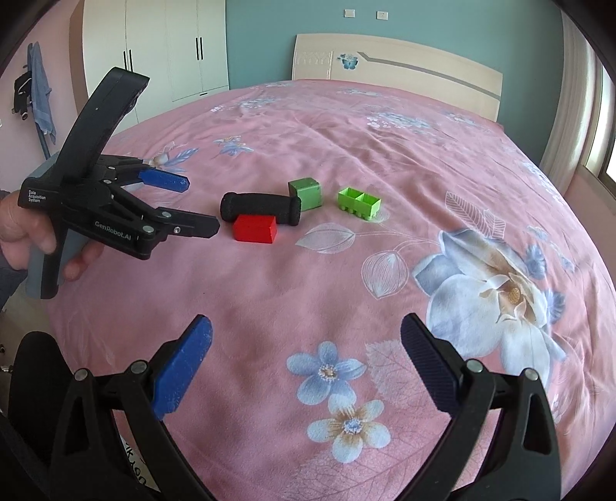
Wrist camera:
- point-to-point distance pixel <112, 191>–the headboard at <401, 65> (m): 2.045
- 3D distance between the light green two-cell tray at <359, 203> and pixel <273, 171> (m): 0.155
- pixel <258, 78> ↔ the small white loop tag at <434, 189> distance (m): Not found
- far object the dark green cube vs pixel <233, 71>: pixel <233, 71>
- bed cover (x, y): <424, 154>
